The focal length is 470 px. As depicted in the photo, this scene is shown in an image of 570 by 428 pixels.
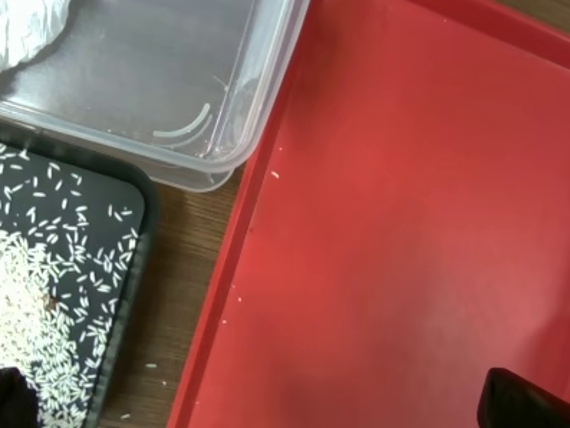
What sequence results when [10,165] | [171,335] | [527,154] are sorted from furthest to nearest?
[527,154]
[171,335]
[10,165]

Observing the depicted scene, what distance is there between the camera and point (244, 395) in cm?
30.0

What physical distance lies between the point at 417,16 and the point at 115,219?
9.31 inches

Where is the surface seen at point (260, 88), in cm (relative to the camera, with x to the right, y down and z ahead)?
(-1.1, -5.3, 19.9)

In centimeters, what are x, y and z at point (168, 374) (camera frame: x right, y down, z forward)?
(-7.4, 10.2, 29.0)

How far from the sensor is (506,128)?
1.103ft

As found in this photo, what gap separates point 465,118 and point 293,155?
0.410ft

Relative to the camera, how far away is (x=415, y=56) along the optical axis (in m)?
0.319

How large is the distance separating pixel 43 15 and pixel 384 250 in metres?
0.248

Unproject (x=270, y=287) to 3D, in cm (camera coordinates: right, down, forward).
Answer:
(-1.0, 4.8, 30.1)

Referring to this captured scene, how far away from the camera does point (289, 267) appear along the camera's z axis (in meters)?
0.304

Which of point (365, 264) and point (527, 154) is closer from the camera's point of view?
point (365, 264)

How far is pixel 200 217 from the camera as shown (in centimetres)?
29.2

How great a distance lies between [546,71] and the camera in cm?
34.2

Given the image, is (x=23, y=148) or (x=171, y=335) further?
(x=171, y=335)

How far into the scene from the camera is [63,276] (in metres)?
0.271

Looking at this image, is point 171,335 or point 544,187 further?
point 544,187

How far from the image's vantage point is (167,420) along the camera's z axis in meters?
0.292

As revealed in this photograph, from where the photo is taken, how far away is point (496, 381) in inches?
3.58

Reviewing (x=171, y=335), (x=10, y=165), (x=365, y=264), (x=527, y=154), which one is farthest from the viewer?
(x=527, y=154)

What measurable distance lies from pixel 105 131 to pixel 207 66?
73 mm

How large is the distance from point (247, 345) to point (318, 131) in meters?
0.146

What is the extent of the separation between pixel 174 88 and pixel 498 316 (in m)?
0.274
